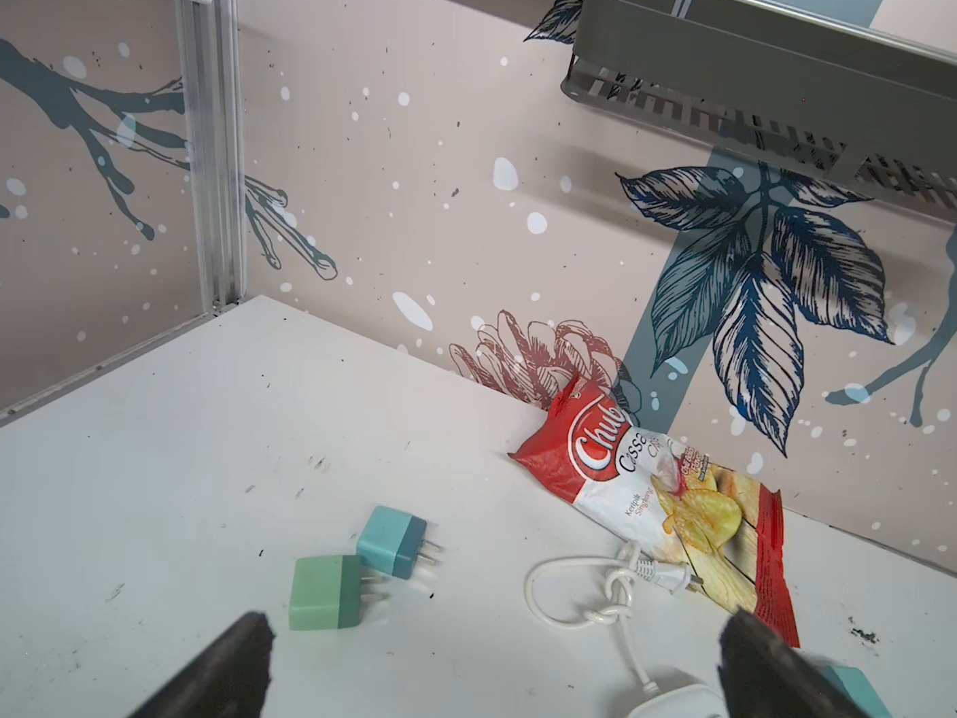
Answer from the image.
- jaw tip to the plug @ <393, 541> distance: 0.283 metres
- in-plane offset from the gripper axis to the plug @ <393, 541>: left 0.074 metres, then down 0.183 metres
